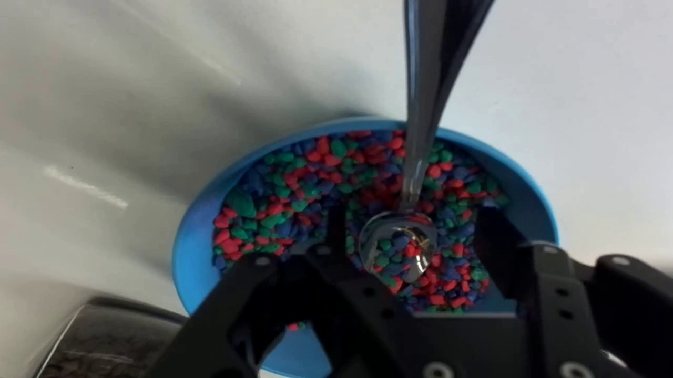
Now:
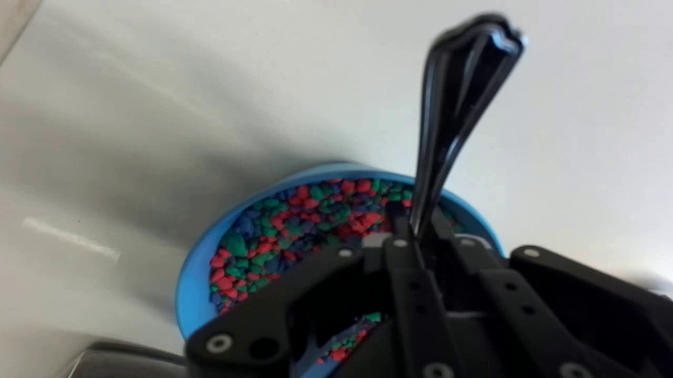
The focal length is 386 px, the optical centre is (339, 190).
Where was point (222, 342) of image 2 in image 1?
on the gripper
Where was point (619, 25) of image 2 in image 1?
out of view
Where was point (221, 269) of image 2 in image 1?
[225, 230]
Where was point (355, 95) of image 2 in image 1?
[389, 33]
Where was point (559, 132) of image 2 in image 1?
[628, 91]
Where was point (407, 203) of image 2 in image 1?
[445, 167]
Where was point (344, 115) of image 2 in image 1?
[374, 58]
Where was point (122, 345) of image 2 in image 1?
[123, 301]
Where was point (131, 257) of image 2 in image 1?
[129, 211]
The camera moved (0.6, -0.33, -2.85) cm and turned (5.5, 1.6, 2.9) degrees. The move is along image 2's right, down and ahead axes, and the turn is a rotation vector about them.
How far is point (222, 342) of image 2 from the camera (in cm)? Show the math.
Same point in image 1: it moves with the camera, so can't triangulate
Depth ≈ 8.4 cm
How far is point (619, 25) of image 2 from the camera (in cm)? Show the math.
Same point in image 1: out of view, so can't triangulate
Depth ≈ 20.2 cm
